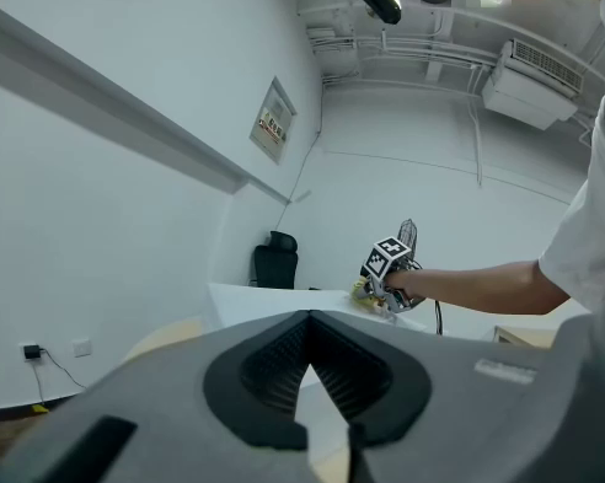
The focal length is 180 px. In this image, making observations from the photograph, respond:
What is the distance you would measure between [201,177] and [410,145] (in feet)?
6.10

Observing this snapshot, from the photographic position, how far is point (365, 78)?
63.34 inches

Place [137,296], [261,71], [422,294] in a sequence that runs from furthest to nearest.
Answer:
[261,71]
[137,296]
[422,294]

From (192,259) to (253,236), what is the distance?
0.51m

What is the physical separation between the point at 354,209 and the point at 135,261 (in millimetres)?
1683

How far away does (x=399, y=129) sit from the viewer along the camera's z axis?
5.178ft

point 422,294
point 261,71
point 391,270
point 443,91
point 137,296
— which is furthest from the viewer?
point 443,91

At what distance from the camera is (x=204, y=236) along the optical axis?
3.769 feet

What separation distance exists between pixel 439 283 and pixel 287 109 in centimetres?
164.5

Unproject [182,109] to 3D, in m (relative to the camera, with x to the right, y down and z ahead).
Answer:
(-0.537, -0.571, 0.620)

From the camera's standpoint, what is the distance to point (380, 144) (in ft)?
5.38

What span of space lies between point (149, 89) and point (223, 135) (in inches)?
17.67

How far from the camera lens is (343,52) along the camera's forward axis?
130.5 centimetres

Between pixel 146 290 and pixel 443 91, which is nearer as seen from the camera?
pixel 146 290

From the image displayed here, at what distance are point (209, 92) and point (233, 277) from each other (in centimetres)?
120.7

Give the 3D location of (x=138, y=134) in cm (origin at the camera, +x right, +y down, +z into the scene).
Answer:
(-74.8, -46.4, 59.5)

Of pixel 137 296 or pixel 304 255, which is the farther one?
pixel 304 255

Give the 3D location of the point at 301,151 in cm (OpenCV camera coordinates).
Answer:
(-0.7, -90.0, 173.1)

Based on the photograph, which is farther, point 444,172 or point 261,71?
point 444,172

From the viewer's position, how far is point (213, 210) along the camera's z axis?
45.61 inches

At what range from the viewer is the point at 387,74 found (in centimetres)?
153.0

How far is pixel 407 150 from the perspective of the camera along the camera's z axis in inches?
61.14

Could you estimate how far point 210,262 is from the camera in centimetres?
125.1
